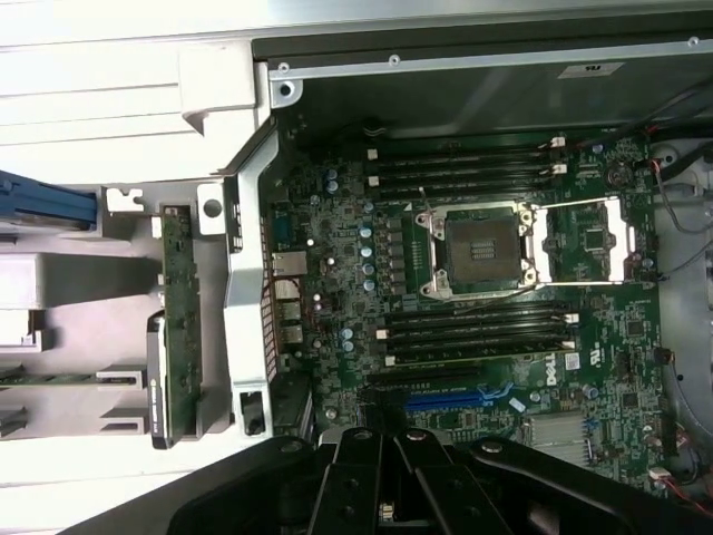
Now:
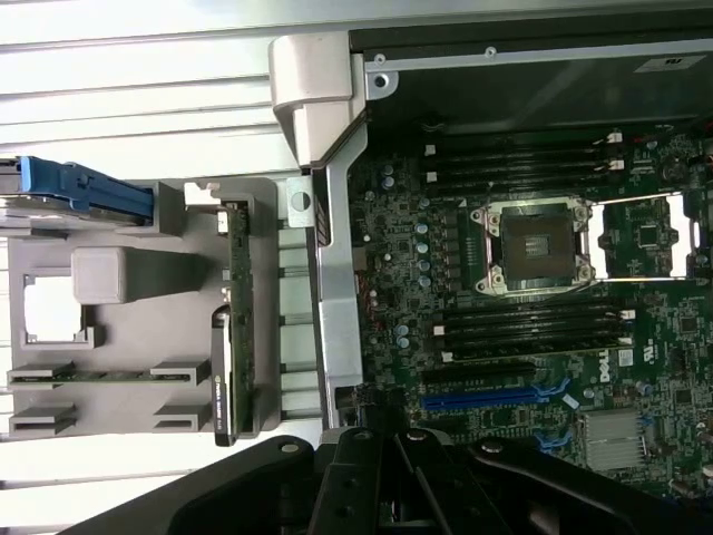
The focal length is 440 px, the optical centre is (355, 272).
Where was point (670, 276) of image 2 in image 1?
[608, 281]
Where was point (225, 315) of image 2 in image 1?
[161, 320]
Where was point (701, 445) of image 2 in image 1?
[647, 448]
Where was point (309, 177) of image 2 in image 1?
[222, 184]
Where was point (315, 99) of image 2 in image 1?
[221, 108]
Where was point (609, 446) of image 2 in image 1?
[555, 449]
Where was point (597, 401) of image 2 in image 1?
[544, 405]
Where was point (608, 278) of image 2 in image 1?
[553, 281]
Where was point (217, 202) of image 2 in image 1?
[140, 208]
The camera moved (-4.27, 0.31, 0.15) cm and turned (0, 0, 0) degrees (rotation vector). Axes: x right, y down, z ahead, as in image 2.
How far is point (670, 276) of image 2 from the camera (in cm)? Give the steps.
In image 1: (608, 281)
Lens distortion: small
Corrected for the turn = (608, 281) rotated by (0, 0, 0) degrees = (608, 281)
Disparity in x = 608 - 670 = -62 px
Pixels from centre = 608 - 355 = 253 px
Depth = (focal length * move right - pixels from centre * move ahead) / disparity = (440 * (-4.27) - 253 * 0.15) / (-62) = (-1878.8 - 37.95) / (-62) = -1916.75 / (-62) = 30.9 cm
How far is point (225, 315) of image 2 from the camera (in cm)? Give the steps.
In image 1: (161, 320)
Lens distortion: small
Corrected for the turn = (161, 320) rotated by (0, 0, 0) degrees = (161, 320)
Disparity in x = 161 - 225 = -64 px
Pixels from centre = 161 - 355 = -194 px
Depth = (focal length * move right - pixels from centre * move ahead) / disparity = (440 * (-4.27) - (-194) * 0.15) / (-64) = (-1878.8 - (-29.1)) / (-64) = -1849.7 / (-64) = 28.9 cm
